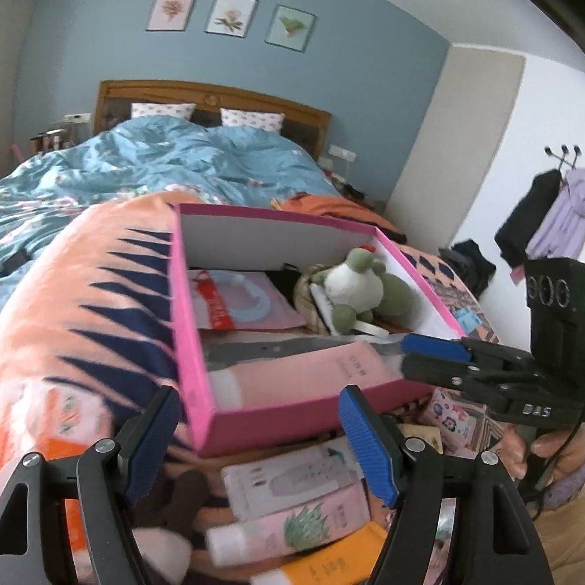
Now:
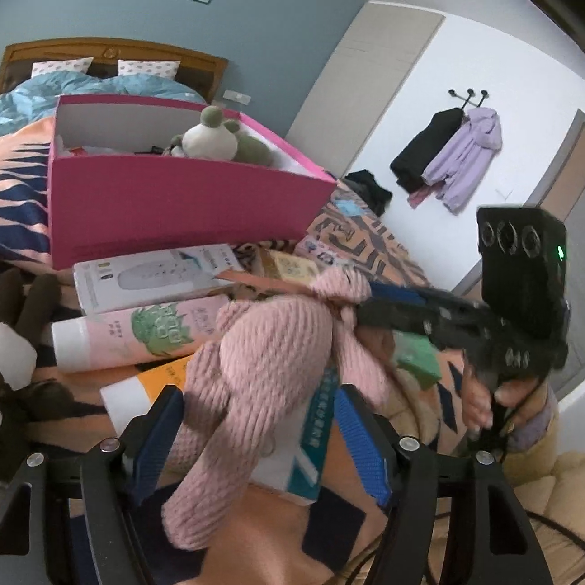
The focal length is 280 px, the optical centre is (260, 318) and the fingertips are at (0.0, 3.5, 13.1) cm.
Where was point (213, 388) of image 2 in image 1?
out of view
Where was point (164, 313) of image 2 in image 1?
[311, 519]
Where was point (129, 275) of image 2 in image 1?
[281, 480]
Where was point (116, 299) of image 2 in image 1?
[268, 506]
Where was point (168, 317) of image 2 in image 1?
[314, 522]
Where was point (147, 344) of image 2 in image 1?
[294, 547]
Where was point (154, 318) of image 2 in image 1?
[302, 525]
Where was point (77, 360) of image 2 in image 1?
[234, 561]
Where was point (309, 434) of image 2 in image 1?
out of view
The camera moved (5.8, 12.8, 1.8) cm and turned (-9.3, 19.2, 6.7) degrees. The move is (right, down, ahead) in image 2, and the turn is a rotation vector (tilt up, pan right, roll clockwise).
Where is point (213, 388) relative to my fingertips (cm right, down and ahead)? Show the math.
Same point in image 1: out of view, so can't triangulate
Depth ≈ 11.7 cm
Right of the camera = (x − centre x) × depth / focal length = (213 − 260) × 11.7 / 280 = -2.0 cm
Down from the camera = (y − centre y) × depth / focal length = (388 − 318) × 11.7 / 280 = 2.9 cm
From the fingertips = (right, down, depth) − fingertips = (-2.0, 2.9, 11.7) − (0.0, 3.5, 13.1) = (-2.0, -0.6, -1.4) cm
Between the fingers? maybe
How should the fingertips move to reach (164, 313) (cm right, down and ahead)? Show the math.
Same point in image 1: (311, 519)
Lens distortion: too large to triangulate
Depth ≈ 18.7 cm
Right of the camera ≈ -6.7 cm
Down from the camera ≈ -0.3 cm
From the fingertips = (right, down, depth) − fingertips = (-6.7, -0.3, 18.7) − (0.0, 3.5, 13.1) = (-6.7, -3.8, 5.6) cm
Between the fingers? no
